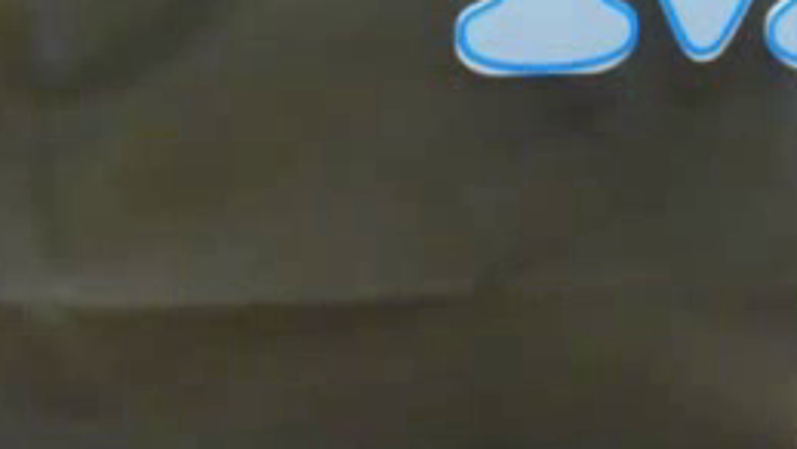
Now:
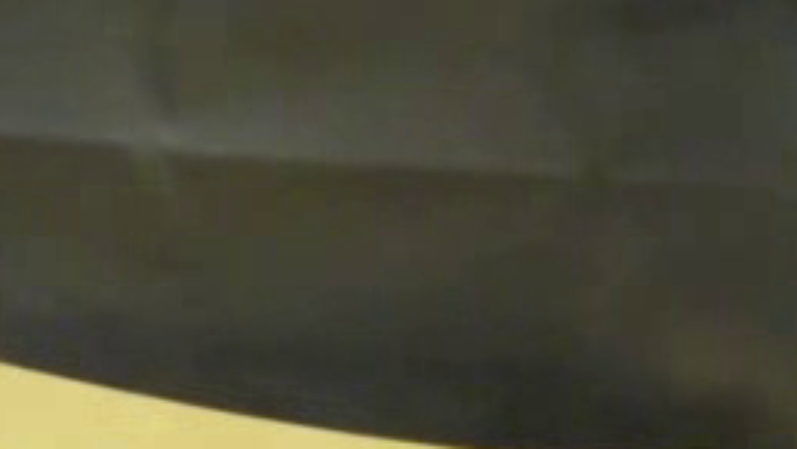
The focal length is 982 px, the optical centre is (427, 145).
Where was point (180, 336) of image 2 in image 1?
out of view
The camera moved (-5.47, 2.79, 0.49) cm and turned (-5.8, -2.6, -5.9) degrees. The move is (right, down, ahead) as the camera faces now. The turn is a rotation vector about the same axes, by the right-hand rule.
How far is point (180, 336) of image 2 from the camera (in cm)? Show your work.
In image 1: out of view, so can't triangulate
Estimated depth: about 72.6 cm
